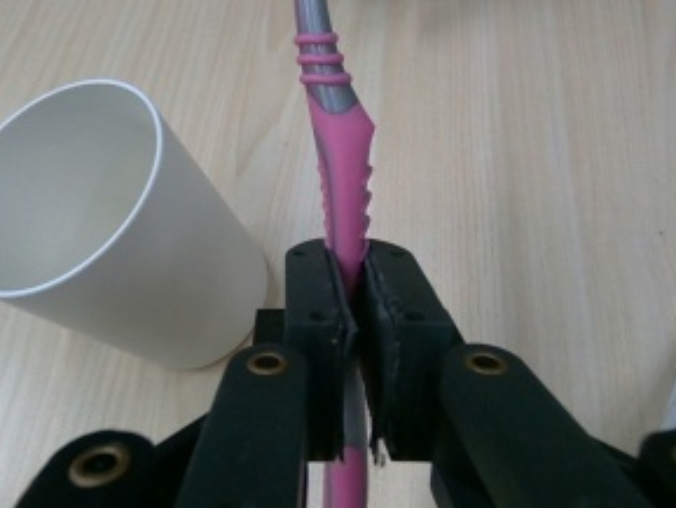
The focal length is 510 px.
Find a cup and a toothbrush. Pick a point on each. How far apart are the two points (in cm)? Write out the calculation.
Cup: pixel (83, 225), depth ≈ 20.1 cm
Toothbrush: pixel (340, 120), depth ≈ 7.6 cm
Gap in the image plane ≈ 9.4 cm
Depth gap = 20.1 - 7.6 = 12.5 cm
Total distance = sqrt(gap in the image plane^2 + depth gap^2) = sqrt(9.4^2 + 12.5^2) = 15.6 cm
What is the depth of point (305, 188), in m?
0.240
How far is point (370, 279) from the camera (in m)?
0.089
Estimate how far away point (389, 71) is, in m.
0.257
